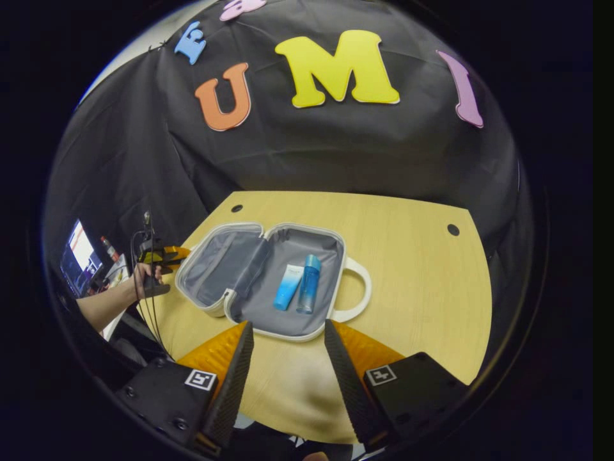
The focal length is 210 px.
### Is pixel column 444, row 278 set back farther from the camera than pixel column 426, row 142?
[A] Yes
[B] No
[B] No

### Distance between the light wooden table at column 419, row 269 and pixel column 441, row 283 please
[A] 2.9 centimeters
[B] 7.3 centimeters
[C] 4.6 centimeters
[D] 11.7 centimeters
[B] 7.3 centimeters

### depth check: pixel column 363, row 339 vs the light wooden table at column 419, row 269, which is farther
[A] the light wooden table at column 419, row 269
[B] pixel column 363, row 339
[A] the light wooden table at column 419, row 269

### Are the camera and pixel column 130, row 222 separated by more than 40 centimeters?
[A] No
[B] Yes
[B] Yes

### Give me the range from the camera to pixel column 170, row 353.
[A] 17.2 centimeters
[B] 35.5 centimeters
[B] 35.5 centimeters

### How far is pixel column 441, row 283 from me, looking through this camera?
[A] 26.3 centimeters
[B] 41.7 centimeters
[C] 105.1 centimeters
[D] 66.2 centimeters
[B] 41.7 centimeters

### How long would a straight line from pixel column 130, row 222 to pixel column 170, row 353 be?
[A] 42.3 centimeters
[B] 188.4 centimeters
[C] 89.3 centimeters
[C] 89.3 centimeters

